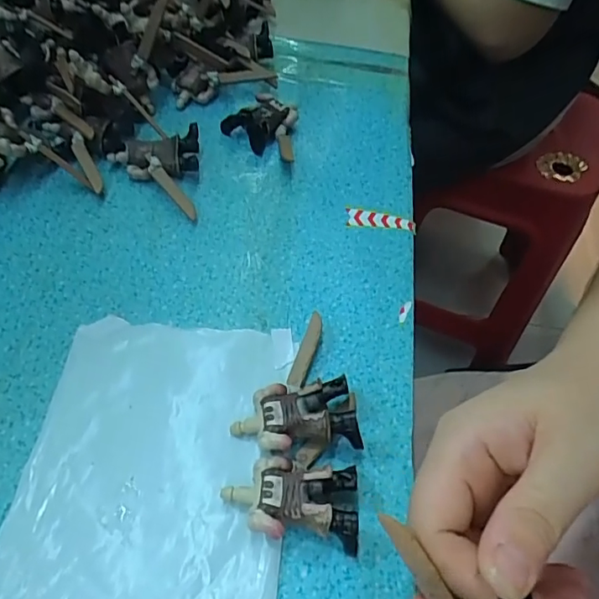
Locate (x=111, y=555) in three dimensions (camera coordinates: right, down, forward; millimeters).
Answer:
(-80, 109, 221)

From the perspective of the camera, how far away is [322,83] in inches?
16.95

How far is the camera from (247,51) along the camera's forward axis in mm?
404

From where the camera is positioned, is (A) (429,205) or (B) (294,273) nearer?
(B) (294,273)

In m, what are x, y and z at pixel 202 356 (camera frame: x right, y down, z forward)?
(-0.052, 0.030, 0.278)

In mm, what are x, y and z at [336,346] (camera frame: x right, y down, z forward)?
(21, 26, 292)

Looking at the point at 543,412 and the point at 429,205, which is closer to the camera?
the point at 543,412

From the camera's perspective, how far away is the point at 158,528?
0.749ft

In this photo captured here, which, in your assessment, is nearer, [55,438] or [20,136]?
[55,438]

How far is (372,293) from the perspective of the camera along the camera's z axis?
31.4cm

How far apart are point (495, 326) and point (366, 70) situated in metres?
0.685

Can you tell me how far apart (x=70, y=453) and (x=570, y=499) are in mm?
209

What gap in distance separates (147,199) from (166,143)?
41mm

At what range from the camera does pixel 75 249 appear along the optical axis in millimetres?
312

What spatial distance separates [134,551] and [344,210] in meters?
0.236

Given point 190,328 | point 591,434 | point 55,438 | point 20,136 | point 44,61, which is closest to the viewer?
point 591,434

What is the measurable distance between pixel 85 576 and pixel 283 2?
53.9 cm

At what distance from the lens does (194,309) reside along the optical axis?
29.7 centimetres

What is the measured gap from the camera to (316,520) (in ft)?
0.719

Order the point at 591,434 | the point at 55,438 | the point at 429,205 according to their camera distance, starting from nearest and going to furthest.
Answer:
1. the point at 591,434
2. the point at 55,438
3. the point at 429,205

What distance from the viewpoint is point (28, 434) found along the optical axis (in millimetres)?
247

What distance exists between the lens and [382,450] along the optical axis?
260 mm

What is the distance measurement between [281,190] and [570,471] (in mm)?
250
